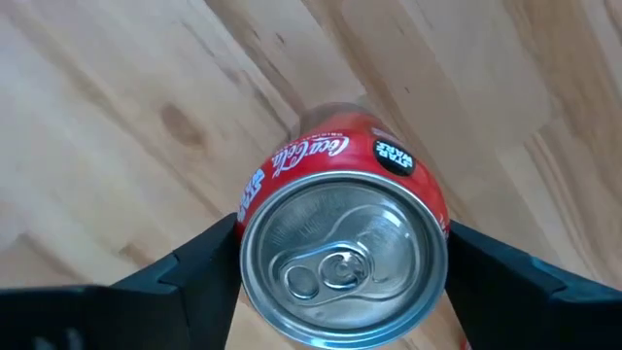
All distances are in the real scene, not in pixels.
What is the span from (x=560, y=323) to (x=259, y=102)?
185 millimetres

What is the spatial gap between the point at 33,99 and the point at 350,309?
250mm

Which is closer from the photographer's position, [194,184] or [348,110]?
[348,110]

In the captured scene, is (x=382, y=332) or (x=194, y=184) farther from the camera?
(x=194, y=184)

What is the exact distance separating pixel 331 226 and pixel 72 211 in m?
0.25

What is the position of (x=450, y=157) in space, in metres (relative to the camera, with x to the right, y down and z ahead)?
(0.090, -0.013, 0.214)

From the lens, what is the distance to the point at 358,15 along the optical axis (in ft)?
0.61

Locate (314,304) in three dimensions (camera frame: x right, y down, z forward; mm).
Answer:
(-1, 35, 86)

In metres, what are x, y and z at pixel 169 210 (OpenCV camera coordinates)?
(-0.111, 0.026, 0.236)

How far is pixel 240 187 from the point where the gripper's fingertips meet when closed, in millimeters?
135

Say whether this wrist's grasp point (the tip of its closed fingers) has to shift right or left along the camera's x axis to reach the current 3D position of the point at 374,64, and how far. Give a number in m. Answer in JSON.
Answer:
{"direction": "right", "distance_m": 0.025}

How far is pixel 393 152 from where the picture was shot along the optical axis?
8.4 centimetres

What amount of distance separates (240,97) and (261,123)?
0.070 ft

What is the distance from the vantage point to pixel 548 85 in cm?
19.5

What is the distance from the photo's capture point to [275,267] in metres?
0.08

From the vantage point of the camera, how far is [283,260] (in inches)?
3.29

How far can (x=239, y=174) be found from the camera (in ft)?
0.73

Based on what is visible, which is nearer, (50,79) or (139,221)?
(50,79)

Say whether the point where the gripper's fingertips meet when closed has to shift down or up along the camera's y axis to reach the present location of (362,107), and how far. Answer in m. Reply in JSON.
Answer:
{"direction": "up", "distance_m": 0.063}

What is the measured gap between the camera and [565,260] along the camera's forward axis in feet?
0.79

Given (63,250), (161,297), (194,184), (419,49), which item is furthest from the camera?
(63,250)

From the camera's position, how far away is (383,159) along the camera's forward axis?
3.17 inches

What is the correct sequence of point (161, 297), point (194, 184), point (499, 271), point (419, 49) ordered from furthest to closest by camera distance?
point (194, 184)
point (419, 49)
point (499, 271)
point (161, 297)

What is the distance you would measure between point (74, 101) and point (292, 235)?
21.2cm

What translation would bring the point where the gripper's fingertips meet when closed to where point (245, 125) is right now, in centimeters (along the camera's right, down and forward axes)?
(-5.9, -5.2, 10.2)

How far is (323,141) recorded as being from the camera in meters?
0.09

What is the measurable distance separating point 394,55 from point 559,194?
153 mm
